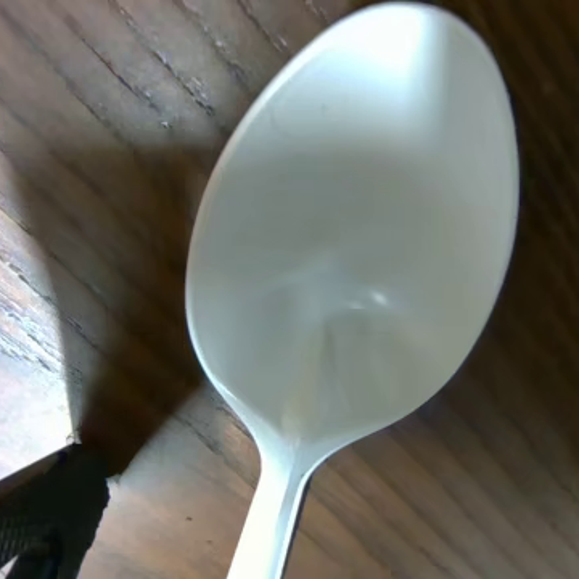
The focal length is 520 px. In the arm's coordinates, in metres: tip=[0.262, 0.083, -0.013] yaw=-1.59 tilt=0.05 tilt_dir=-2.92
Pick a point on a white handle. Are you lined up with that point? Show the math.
White handle: pixel (280, 491)
Where the gripper would land: (338, 468)
Error right in the image ≈ -0.010 m
Error up in the image ≈ 0.000 m
Image right, in the arm's axes = (cos(yaw), sin(yaw)) = (cos(-1.59), sin(-1.59)) = (-0.019, -1.000)
Image up, in the arm's axes = (-sin(yaw), cos(yaw)) = (1.000, -0.019)
Move = error right × image right + error up × image up = -0.010 × (-0.019, -1.000) + 0.000 × (1.000, -0.019) = (0.000, 0.010) m
New position = tip + move = (0.262, 0.083) + (0.000, 0.010) = (0.262, 0.093) m
Length of the move = √(0.000² + 0.010²) = 0.010 m
Lined up (within 0.02 m)? 0.010 < 0.02, so yes
